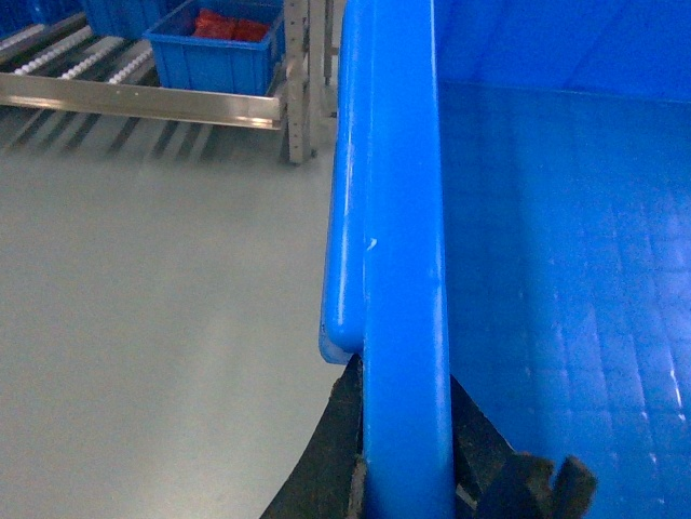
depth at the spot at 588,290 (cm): 24.7
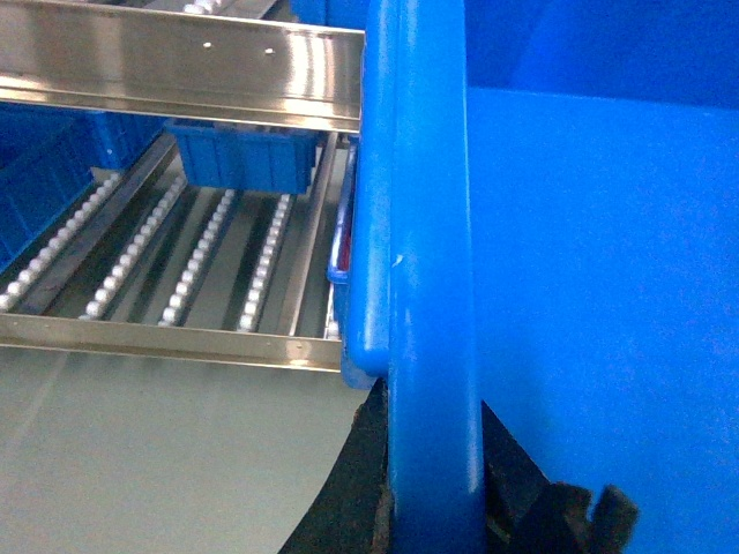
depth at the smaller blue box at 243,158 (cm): 109.3
